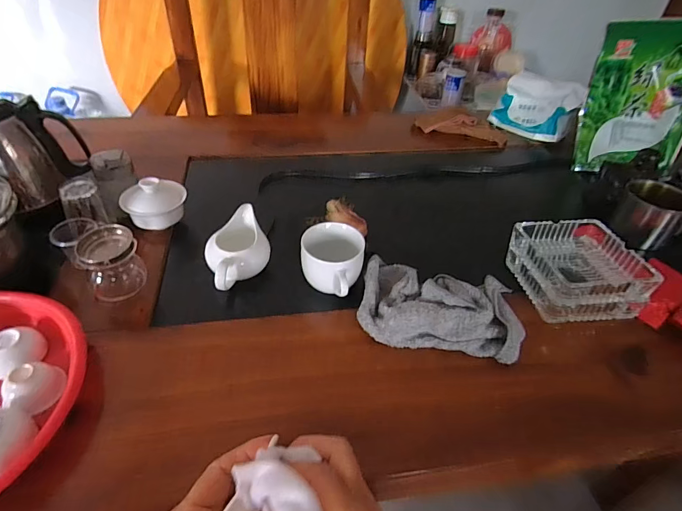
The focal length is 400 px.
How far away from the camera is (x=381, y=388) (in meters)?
0.41

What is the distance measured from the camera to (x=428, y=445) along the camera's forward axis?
1.222 ft

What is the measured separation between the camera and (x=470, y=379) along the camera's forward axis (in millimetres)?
418

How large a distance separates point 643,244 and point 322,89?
1365 millimetres

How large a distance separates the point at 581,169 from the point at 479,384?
554 millimetres

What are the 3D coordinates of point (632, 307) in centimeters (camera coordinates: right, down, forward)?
(34.1, 6.0, 47.0)

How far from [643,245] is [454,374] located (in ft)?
1.32

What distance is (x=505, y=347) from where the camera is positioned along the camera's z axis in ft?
1.38

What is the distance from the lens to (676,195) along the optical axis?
573 mm

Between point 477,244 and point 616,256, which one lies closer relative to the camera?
point 616,256

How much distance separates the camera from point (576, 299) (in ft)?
1.46

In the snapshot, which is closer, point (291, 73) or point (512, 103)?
point (512, 103)

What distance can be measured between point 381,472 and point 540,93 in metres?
0.82

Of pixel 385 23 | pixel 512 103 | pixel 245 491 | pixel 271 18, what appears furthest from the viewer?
pixel 385 23

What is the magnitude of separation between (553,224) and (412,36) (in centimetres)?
134.3

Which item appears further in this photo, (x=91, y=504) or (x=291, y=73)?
(x=291, y=73)

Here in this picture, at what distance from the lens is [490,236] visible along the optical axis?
0.60 meters

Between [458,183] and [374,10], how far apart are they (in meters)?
1.14

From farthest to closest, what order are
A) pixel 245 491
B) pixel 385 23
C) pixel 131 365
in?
pixel 385 23
pixel 131 365
pixel 245 491

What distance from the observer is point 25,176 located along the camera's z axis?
1.862 ft

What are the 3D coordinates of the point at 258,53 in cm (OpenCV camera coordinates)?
(-28.9, -71.0, 139.4)

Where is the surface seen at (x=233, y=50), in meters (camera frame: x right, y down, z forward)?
(-0.416, -0.792, 1.531)

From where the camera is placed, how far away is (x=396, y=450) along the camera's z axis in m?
0.37
